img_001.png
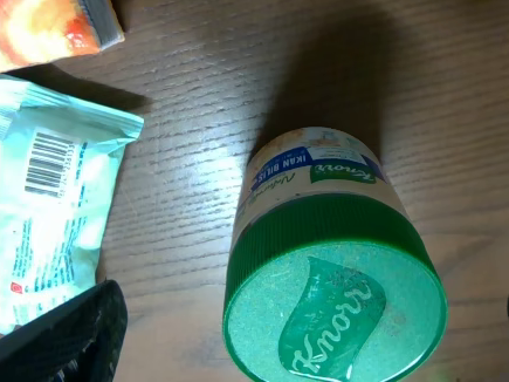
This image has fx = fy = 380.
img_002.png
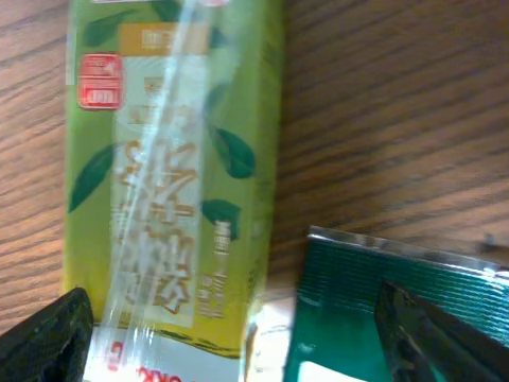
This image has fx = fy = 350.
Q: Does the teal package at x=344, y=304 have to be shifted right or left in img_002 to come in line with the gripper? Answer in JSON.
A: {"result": "left"}
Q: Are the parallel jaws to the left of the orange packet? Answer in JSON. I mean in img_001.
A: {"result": false}
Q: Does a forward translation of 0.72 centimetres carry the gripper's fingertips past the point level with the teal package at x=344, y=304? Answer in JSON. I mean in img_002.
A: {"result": false}
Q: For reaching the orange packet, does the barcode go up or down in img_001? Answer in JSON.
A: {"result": "up"}
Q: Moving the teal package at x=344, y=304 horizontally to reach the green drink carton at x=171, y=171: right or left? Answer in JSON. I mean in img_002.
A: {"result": "left"}
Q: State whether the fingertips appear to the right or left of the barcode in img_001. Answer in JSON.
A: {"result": "right"}
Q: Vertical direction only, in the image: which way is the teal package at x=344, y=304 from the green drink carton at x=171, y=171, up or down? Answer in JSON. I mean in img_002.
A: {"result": "down"}
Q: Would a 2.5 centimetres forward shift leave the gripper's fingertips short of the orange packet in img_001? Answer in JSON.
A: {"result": true}
